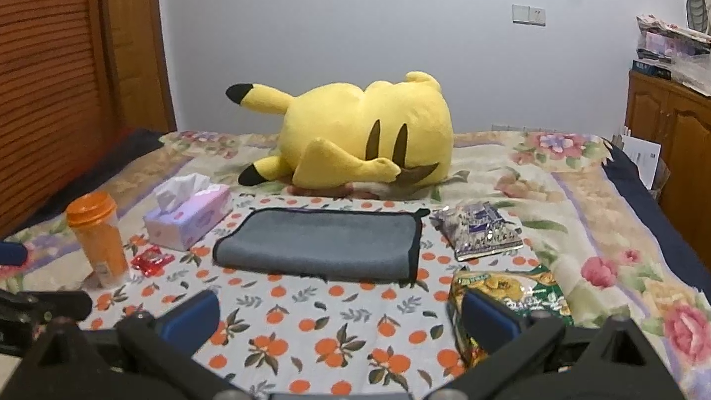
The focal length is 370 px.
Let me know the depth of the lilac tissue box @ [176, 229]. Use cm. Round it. 55 cm
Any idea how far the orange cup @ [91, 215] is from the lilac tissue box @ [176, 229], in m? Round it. 0.15 m
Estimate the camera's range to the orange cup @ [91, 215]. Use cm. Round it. 42 cm
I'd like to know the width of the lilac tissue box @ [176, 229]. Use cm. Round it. 7 cm
